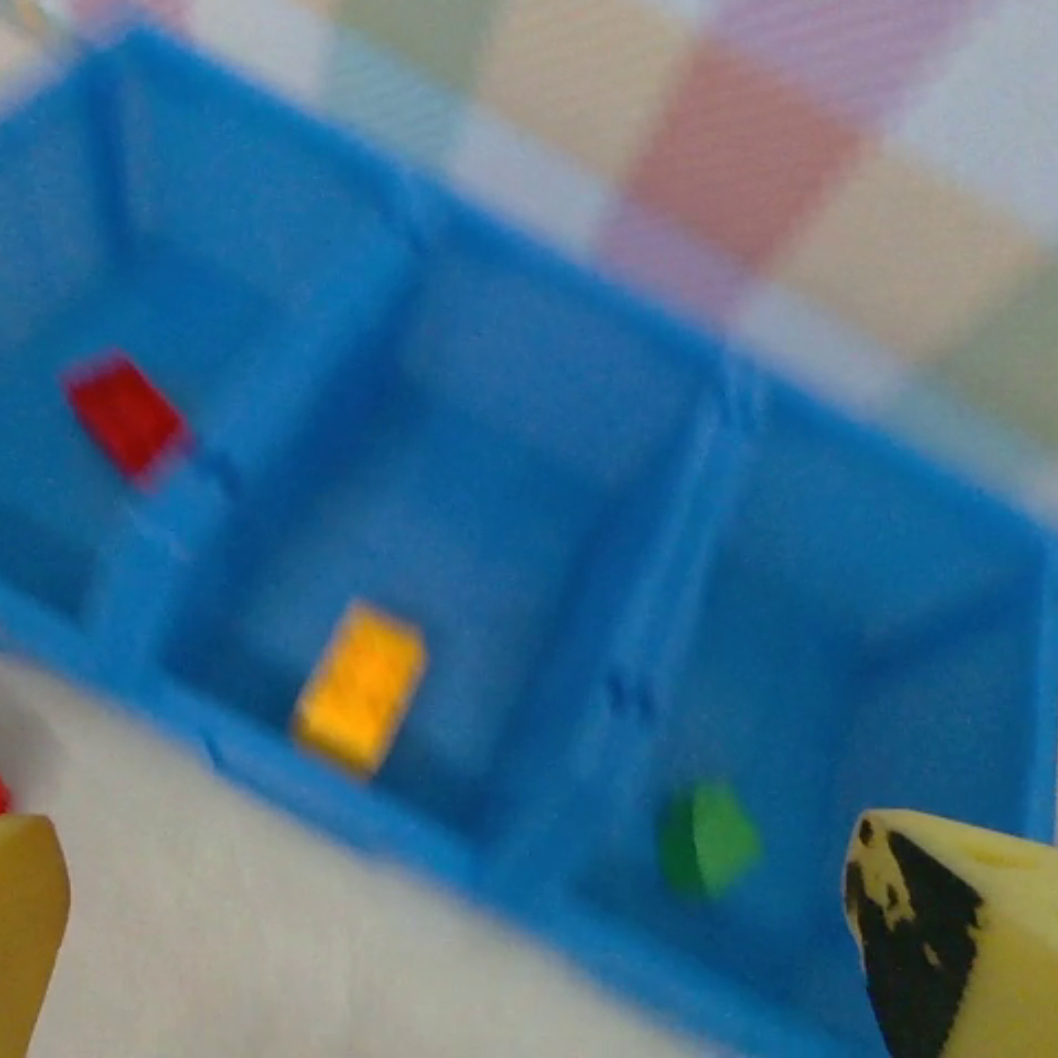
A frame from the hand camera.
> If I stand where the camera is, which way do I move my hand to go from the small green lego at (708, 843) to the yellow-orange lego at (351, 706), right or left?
left
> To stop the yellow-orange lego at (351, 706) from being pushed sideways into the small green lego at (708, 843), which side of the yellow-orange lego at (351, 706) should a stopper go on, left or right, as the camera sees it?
right
